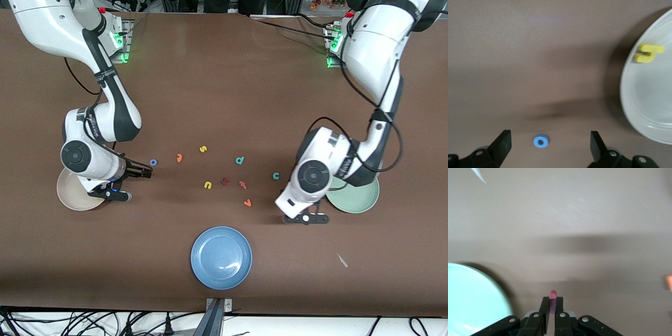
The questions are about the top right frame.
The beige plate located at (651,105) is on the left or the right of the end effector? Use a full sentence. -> The beige plate located at (651,105) is positioned to the gripper's right.
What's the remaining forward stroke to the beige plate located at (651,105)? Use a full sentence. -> The fingertips would draw level with the beige plate located at (651,105) after a forward move of 4.1 centimeters.
